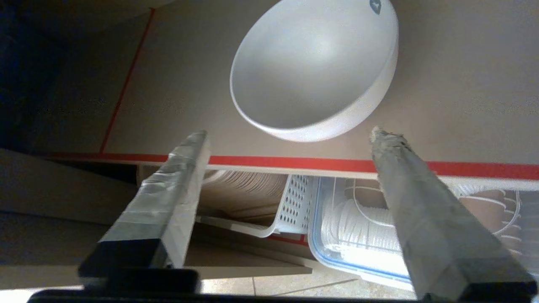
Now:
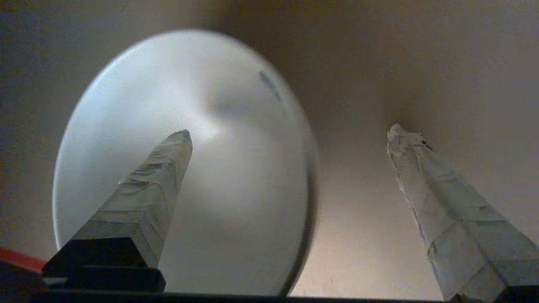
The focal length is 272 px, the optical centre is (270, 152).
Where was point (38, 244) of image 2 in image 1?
[175, 146]
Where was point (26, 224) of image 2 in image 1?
[168, 136]
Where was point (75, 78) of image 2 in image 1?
[218, 50]
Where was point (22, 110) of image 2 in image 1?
[178, 72]
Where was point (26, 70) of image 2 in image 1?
[185, 51]
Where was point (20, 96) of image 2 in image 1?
[178, 65]
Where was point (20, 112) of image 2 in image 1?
[176, 74]
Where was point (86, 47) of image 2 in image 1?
[229, 34]
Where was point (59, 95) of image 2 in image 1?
[206, 60]
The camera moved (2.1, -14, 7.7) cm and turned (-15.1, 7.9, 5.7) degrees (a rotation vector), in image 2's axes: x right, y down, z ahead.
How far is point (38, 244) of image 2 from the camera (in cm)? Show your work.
Same point in image 1: (175, 146)
Lens distortion: small
With the camera's turn undone = (175, 146) rotated by (15.1, -7.9, -5.7) degrees = (122, 82)
Disparity in y = 82 - 244 = -162 px
Pixels from centre = 82 - 152 = -70 px
Depth = (focal length * move down - pixels from centre * move ahead) / disparity = (272 * (-14) - (-70) * 7.7) / (-162) = (-3808 - (-539)) / (-162) = -3269 / (-162) = 20.2 cm
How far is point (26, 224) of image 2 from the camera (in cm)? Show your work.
Same point in image 1: (168, 136)
Lens distortion: small
With the camera's turn undone = (168, 136) rotated by (15.1, -7.9, -5.7) degrees = (111, 71)
Disparity in y = 71 - 224 = -153 px
Pixels from centre = 71 - 152 = -81 px
Depth = (focal length * move down - pixels from centre * move ahead) / disparity = (272 * (-14) - (-81) * 7.7) / (-153) = (-3808 - (-623.7)) / (-153) = -3184.3 / (-153) = 20.8 cm
